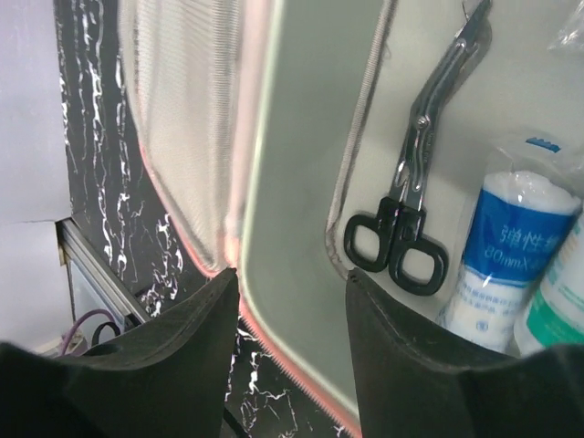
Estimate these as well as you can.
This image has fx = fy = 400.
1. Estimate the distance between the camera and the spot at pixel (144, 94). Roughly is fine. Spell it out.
Three hundred eight millimetres
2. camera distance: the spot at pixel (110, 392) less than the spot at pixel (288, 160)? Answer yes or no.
Yes
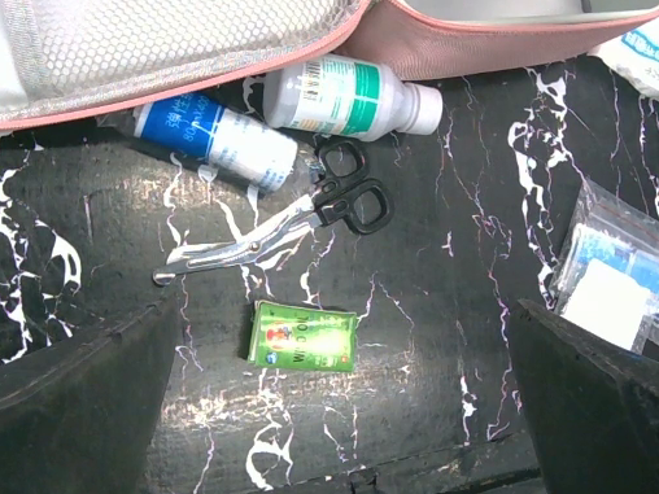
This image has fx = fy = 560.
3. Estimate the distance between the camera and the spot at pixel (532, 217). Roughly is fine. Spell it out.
Three hundred ninety-two millimetres
